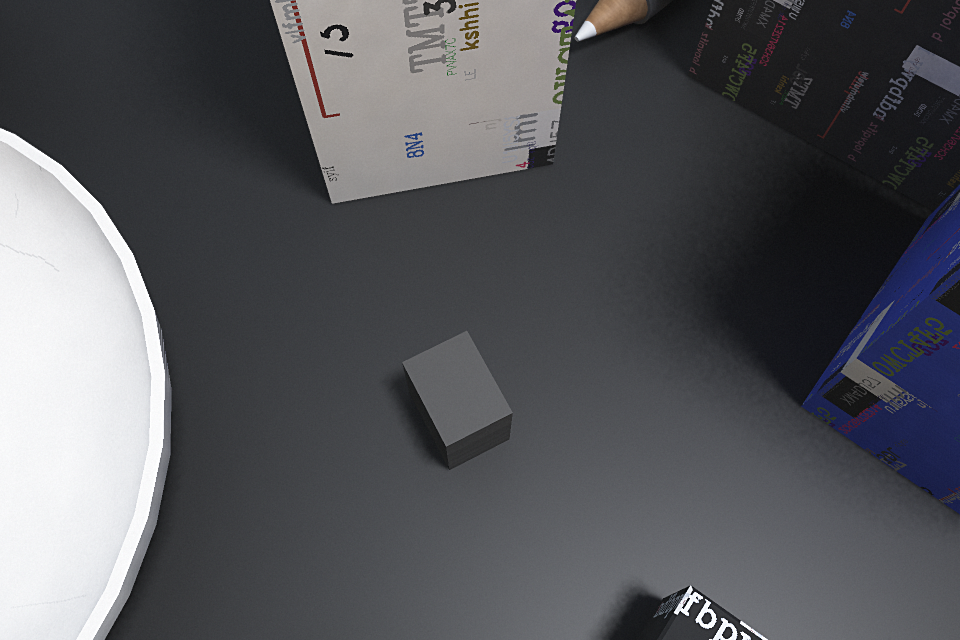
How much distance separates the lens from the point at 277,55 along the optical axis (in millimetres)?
300

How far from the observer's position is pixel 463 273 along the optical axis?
0.270 metres

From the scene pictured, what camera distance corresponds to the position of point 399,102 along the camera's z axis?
23.8cm

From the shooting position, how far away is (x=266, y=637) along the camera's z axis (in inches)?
9.16

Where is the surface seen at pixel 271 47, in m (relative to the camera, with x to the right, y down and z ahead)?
(-0.069, -0.090, 0.301)

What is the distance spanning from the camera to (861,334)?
238 mm

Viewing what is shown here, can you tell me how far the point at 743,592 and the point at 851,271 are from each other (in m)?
0.101

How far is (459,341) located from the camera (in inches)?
9.22

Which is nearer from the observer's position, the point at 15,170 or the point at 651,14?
the point at 15,170

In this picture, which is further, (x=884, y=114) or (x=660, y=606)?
(x=884, y=114)

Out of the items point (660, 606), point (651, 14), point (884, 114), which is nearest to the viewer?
point (660, 606)

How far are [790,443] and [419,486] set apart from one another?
103 millimetres

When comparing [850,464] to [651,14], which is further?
[651,14]

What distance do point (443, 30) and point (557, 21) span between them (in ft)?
0.093

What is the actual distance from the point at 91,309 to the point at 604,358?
14.1 centimetres

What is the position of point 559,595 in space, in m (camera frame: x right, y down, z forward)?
(0.021, 0.071, 0.236)

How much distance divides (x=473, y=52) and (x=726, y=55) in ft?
0.308

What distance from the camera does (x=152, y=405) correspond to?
0.660ft

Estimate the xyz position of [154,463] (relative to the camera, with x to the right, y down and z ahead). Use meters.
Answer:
(-0.070, 0.031, 0.196)

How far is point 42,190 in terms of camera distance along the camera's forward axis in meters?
0.235

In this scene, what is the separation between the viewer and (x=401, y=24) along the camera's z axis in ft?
0.692

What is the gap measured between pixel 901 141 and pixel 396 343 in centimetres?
15.7

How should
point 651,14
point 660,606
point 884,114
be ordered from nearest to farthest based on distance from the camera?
point 660,606 → point 884,114 → point 651,14
